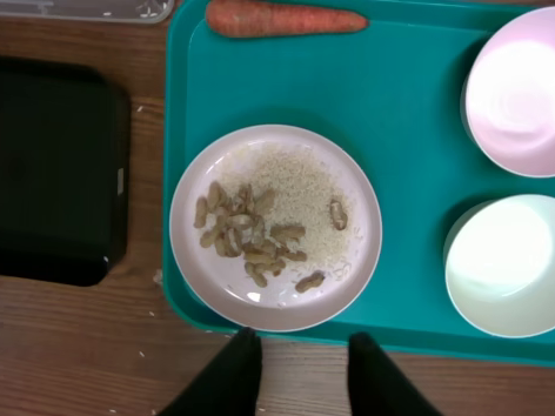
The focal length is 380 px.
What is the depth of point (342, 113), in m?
0.331
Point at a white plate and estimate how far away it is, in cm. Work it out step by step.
Pixel: (272, 309)
Opposite edges: (201, 153), (350, 302)
Span in the image = √((350 − 201)² + (302 − 153)²) = 211 px
Real span ≈ 18.6 cm
Depth = focal length × real span / span in the image = 380 × 18.6 / 211 = 33.5 cm
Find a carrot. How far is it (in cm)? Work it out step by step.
Pixel: (240, 18)
Opposite edges: (206, 18), (366, 18)
Span in the image = 366 − 206 = 160 px
Real span ≈ 12.6 cm
Depth = focal length × real span / span in the image = 380 × 12.6 / 160 = 29.9 cm
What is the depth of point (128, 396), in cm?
40.0
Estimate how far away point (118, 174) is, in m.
0.340
